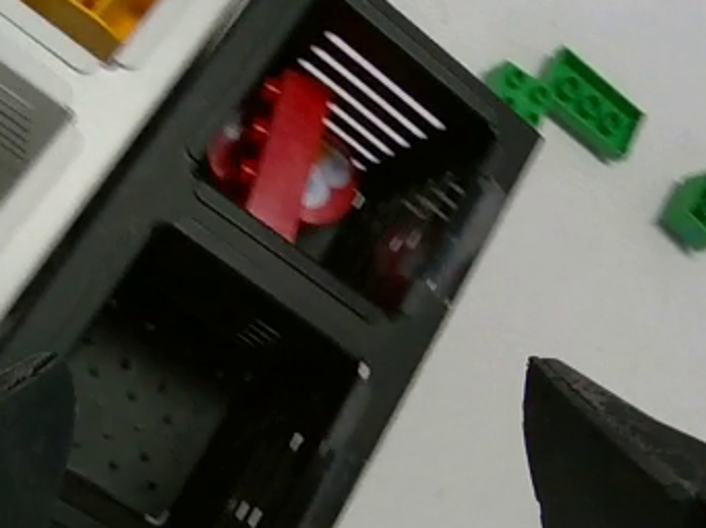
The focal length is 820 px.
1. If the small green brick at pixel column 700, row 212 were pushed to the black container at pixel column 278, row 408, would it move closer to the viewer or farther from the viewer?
closer
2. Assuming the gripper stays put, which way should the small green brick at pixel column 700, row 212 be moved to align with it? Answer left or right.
left
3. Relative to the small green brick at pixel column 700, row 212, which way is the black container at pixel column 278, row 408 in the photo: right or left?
left
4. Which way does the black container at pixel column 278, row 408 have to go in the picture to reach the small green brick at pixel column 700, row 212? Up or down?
up
